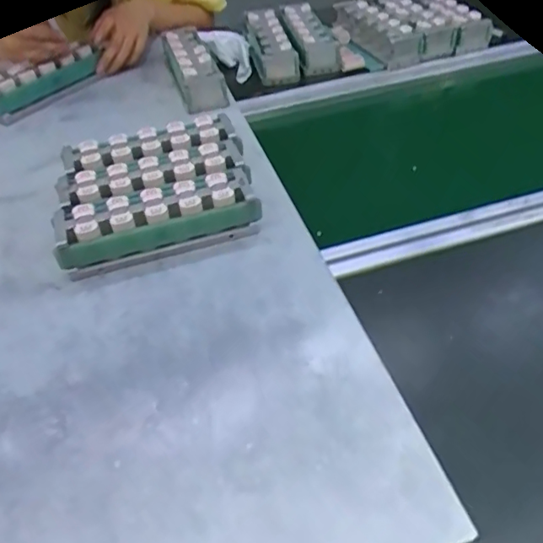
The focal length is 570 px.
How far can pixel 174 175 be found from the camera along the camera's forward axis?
600 millimetres

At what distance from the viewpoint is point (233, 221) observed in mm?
572

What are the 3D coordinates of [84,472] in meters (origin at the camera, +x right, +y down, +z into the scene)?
(-0.131, 0.141, 0.397)

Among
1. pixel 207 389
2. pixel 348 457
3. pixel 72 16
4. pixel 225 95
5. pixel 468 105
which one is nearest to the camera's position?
pixel 348 457

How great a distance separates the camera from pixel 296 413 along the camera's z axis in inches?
16.79

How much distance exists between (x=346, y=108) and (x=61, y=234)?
1.701ft

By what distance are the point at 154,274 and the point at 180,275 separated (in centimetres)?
2.8

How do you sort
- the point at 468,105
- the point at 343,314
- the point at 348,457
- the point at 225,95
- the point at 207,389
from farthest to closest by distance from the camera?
the point at 468,105 → the point at 225,95 → the point at 343,314 → the point at 207,389 → the point at 348,457

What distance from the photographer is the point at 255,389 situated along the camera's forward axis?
17.47 inches

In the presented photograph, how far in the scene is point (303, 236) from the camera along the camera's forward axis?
579 mm

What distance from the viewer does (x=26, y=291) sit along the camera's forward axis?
535mm

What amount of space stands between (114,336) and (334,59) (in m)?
0.635

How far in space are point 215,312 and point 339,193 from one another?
499 mm

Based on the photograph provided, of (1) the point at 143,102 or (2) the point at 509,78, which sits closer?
(1) the point at 143,102

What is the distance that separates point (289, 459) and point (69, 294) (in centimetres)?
26.6

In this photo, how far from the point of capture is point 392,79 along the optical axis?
915mm

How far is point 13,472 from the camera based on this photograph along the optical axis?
0.408 meters

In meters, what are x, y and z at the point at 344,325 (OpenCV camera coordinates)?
(0.064, 0.047, 0.493)

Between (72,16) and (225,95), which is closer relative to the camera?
(225,95)

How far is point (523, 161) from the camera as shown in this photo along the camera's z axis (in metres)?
1.081

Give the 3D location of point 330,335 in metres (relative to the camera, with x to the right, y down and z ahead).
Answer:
(0.051, 0.055, 0.487)

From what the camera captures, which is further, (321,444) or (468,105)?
(468,105)

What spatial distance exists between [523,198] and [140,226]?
1.371 ft
